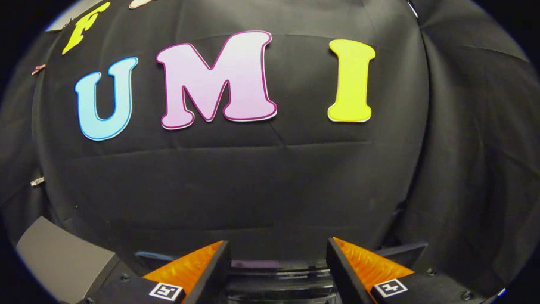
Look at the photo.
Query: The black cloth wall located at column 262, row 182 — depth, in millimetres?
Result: 576 millimetres.
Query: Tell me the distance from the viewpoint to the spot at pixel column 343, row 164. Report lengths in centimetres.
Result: 57.4 centimetres.
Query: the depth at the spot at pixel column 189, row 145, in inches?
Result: 21.4 inches.
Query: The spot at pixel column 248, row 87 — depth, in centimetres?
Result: 51.4 centimetres.
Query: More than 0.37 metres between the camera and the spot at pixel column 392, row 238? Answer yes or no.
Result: Yes.
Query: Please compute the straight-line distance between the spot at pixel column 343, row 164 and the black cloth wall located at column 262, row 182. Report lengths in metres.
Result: 0.256 metres.
